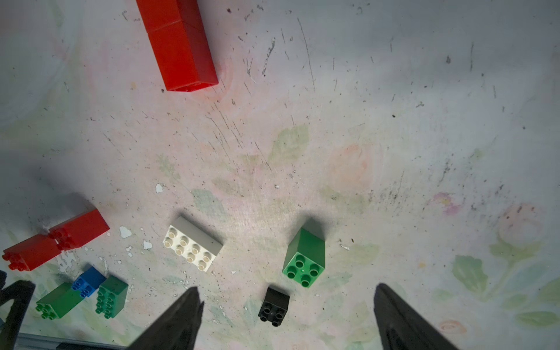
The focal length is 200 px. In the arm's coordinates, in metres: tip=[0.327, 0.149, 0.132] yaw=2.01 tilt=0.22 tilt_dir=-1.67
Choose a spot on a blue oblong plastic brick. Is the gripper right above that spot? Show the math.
Blue oblong plastic brick: pixel (86, 283)
Where the gripper would land: (306, 191)
Gap right in the image ≈ -0.333 m
Gap up in the image ≈ -0.168 m
Image right, in the arm's axes = (cos(yaw), sin(yaw)) = (cos(2.01), sin(2.01)) = (-0.425, 0.905)
Image up, in the arm's axes = (-sin(yaw), cos(yaw)) = (-0.905, -0.425)
Move = gap right · image right + gap up · image up = -0.333 · (-0.425, 0.905) + (-0.168) · (-0.905, -0.425) = (0.294, -0.230) m
New position = tip + move = (0.327, 0.149) + (0.294, -0.230) = (0.621, -0.081) m
Distance to move = √(0.294² + (-0.230)²) = 0.373 m
Lined up (within 0.02 m)? 0.373 ≥ 0.02, so no
